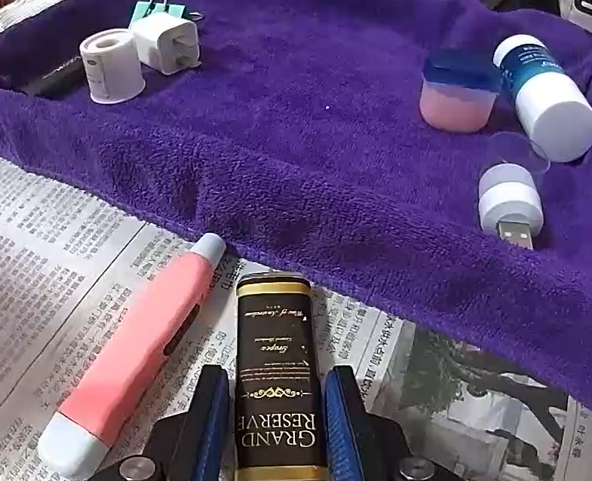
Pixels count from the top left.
**Question:** Find the depth of the pink jar located at [460, 102].
**Answer:** Roughly 19.2 centimeters from the viewpoint.

**Question:** The pink pen-shaped tube located at [136, 354] from the white plug located at [166, 41], distance?
**Answer:** ~17.1 centimeters

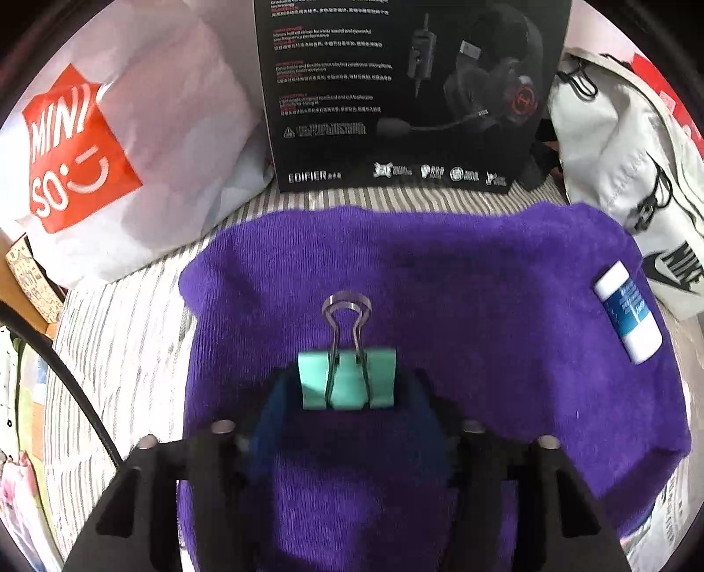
**Question:** Find the depth of the black headset box located at [405, 92].
**Answer:** Roughly 13.0 centimeters from the viewpoint.

**Question:** The spot at pixel [301, 442] from the green binder clip located at [346, 383], distance?
**Answer:** ~3.6 centimeters

